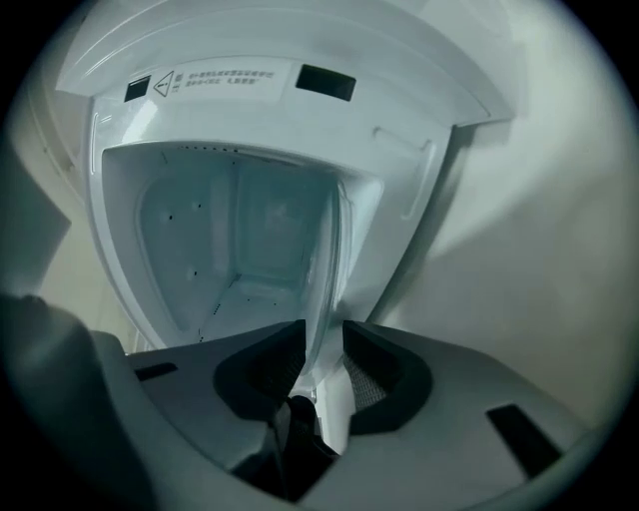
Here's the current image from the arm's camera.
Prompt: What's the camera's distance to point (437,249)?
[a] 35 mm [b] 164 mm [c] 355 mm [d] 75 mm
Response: d

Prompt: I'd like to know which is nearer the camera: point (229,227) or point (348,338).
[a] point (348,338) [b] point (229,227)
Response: a

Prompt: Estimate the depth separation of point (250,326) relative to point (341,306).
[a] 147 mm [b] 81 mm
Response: a

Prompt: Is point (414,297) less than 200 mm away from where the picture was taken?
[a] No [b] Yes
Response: b

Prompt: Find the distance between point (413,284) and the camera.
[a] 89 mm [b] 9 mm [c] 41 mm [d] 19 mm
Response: a

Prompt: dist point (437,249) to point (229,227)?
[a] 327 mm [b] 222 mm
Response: a

